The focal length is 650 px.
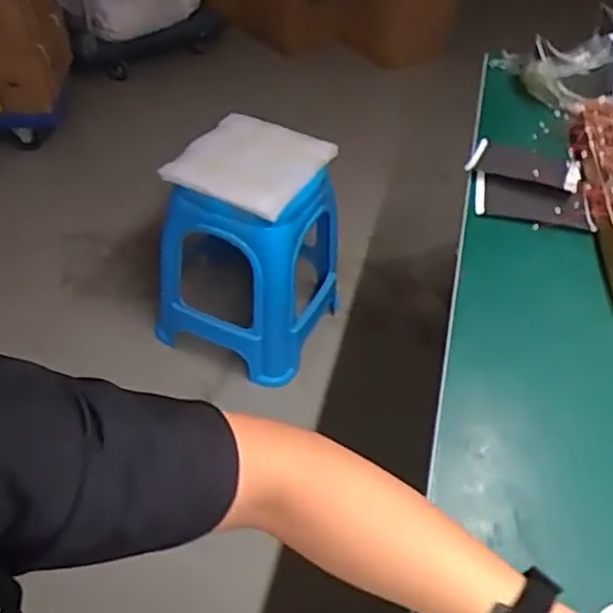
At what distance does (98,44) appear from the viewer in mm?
2499

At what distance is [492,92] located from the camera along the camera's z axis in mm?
1065

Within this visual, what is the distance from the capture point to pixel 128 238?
6.264ft

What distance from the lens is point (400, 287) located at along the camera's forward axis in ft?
5.757

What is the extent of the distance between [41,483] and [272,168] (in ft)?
3.630

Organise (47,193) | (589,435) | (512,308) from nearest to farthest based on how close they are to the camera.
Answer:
(589,435)
(512,308)
(47,193)

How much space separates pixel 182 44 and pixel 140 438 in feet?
8.673

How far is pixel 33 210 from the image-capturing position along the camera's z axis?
81.20 inches

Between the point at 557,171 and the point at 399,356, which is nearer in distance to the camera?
the point at 557,171

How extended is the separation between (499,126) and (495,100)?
0.318 ft

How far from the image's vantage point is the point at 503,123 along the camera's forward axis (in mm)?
976

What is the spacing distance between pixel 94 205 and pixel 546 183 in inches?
60.44

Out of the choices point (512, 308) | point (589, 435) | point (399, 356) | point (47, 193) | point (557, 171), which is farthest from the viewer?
point (47, 193)

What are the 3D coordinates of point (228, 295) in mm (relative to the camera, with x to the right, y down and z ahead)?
(-201, -29, 1673)

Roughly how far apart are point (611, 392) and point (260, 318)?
3.055ft

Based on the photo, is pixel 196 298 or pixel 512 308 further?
pixel 196 298

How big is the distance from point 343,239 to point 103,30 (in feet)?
4.430

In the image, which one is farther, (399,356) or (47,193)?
(47,193)

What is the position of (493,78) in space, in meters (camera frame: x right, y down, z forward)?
(0.316, -0.384, 1.093)

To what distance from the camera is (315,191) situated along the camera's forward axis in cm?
136.4

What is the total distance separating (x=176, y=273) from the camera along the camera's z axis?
147.8cm

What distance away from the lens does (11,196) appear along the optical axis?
2.088m

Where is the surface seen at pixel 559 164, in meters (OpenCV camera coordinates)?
(0.340, -0.191, 0.869)
